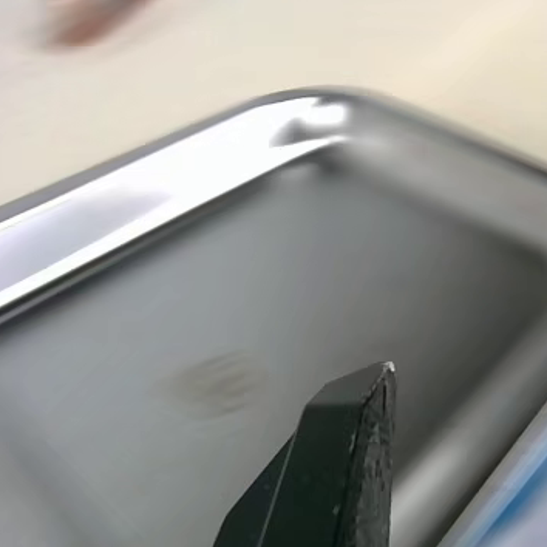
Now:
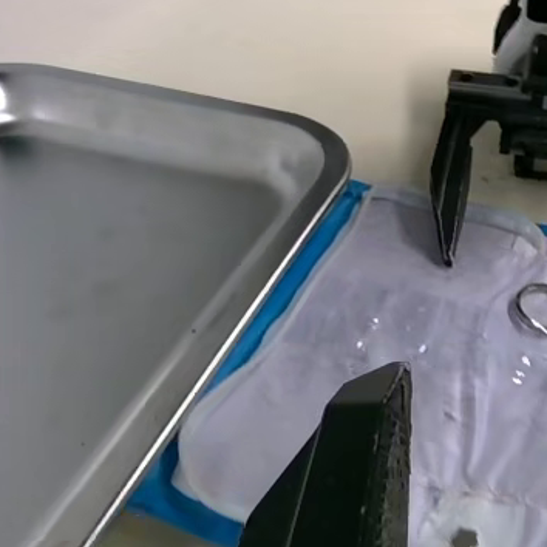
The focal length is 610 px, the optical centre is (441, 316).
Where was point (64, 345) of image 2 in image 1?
hidden
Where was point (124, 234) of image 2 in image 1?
[412, 288]
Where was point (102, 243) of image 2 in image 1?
[390, 294]
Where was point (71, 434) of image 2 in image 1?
hidden
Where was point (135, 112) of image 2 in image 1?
[445, 158]
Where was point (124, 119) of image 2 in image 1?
[432, 163]
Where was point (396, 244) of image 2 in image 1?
out of view
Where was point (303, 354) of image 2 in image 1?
out of view
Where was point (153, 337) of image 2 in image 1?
[426, 422]
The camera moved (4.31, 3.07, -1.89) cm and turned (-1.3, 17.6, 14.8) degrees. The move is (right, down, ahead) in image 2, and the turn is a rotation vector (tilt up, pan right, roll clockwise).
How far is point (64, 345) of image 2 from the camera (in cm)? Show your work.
In image 1: hidden, so can't triangulate
Depth ≈ 20.3 cm
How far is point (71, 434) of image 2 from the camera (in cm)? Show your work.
In image 1: hidden, so can't triangulate
Depth ≈ 17.7 cm
